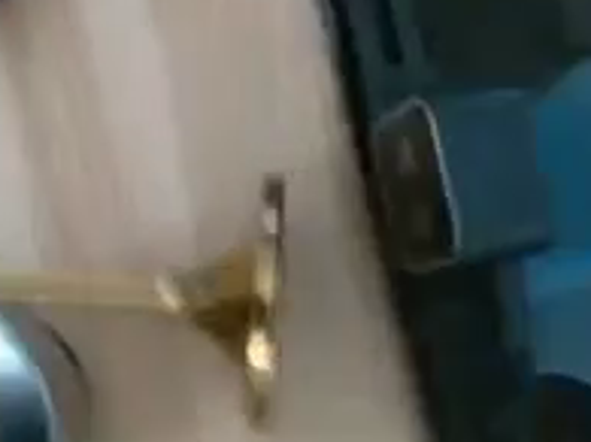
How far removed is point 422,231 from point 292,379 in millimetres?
66

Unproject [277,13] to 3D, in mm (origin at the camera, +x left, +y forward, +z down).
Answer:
(7, 311, -65)

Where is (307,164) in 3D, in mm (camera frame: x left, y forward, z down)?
(-3, 305, -17)

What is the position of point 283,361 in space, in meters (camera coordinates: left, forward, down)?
(0.004, 0.295, 0.042)

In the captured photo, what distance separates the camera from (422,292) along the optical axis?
0.969ft

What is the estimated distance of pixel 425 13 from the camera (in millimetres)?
311

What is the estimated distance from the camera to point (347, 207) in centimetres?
30.4

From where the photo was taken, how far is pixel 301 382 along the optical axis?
29.5cm

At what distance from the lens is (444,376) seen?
0.971 ft

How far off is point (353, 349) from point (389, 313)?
0.016 meters

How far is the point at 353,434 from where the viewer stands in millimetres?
295

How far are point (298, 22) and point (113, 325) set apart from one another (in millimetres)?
110

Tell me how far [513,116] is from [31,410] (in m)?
0.136

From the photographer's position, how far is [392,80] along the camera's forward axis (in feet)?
0.995

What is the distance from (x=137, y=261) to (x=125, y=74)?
2.31 inches

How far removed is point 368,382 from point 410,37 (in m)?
0.105

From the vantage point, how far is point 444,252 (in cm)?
24.7

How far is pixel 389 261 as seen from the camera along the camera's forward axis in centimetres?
30.3
